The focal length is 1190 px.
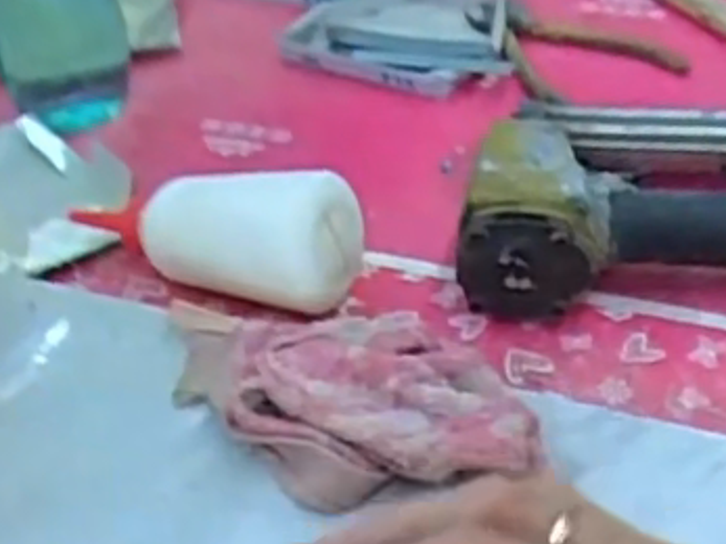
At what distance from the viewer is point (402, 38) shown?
0.791 metres

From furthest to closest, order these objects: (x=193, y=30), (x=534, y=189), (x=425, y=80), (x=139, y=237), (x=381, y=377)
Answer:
(x=193, y=30), (x=425, y=80), (x=139, y=237), (x=534, y=189), (x=381, y=377)

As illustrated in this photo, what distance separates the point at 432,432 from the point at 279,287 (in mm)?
131

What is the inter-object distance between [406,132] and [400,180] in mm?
45

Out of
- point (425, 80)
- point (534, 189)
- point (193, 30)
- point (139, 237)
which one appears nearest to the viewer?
point (534, 189)

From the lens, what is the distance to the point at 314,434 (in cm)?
45.4

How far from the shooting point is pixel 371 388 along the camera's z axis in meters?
0.459

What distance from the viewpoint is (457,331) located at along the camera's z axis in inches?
21.85

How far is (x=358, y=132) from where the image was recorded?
27.47 inches

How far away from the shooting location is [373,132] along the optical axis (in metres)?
0.693

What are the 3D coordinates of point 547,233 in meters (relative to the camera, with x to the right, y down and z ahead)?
(0.081, -0.017, 0.518)

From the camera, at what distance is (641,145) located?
0.622m

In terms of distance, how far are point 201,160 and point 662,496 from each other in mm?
370

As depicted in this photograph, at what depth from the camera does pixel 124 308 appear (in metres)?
0.560

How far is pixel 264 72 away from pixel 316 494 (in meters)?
0.384

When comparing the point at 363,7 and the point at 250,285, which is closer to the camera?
the point at 250,285

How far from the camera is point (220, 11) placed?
850 millimetres

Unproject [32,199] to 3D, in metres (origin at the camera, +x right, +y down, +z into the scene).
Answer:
(-0.182, -0.040, 0.666)

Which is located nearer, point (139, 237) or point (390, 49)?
point (139, 237)

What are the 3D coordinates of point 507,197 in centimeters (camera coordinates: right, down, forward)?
(6.4, -3.3, 52.7)

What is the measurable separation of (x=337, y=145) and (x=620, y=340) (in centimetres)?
22.8

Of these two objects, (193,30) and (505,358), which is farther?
(193,30)

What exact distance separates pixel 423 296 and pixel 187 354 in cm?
12.5
